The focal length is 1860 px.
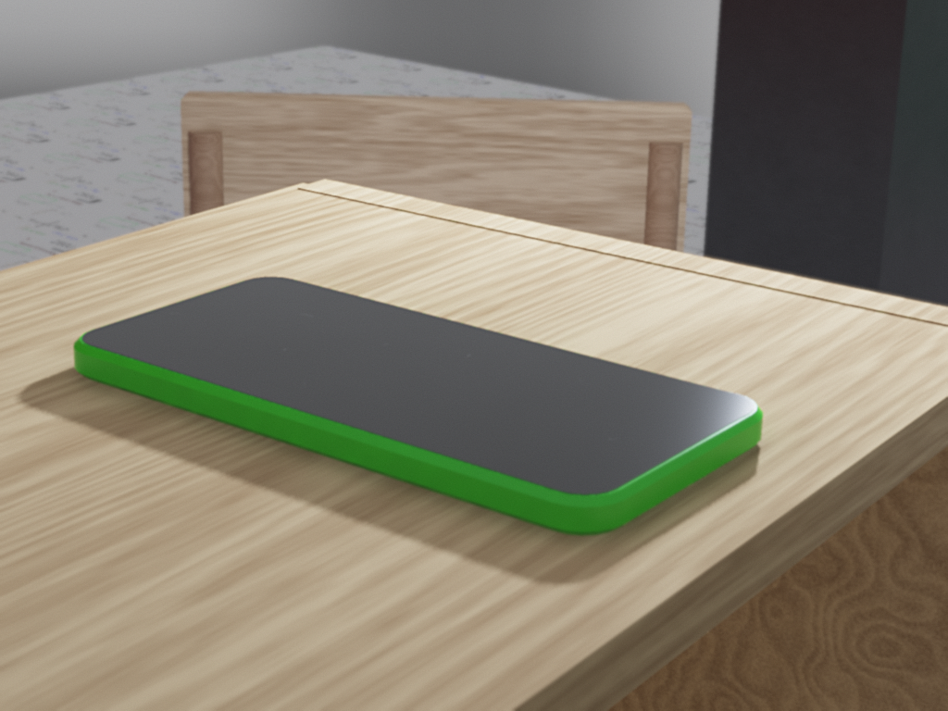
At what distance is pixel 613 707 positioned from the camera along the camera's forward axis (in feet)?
1.854

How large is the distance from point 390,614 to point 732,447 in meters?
0.095

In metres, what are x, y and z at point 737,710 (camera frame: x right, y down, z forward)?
(0.076, 0.103, 0.538)

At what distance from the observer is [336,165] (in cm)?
154.5

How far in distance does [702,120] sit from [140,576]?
5263 mm

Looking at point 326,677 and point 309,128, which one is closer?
point 326,677

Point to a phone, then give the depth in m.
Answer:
[429, 400], 0.389 m

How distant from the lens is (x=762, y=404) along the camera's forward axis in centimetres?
41.4

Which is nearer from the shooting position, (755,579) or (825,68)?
(755,579)

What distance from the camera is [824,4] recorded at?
11.114 ft

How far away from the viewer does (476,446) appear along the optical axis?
365 mm

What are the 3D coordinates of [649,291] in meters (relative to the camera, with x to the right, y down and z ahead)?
(0.046, -0.017, 0.492)

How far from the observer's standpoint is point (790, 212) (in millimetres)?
3542

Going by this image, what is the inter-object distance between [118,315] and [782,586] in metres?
0.197

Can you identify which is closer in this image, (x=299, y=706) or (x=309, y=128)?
(x=299, y=706)

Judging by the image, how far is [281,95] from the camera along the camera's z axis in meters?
1.531

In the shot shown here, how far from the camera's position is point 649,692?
1.823ft

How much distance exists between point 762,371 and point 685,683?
0.478 feet
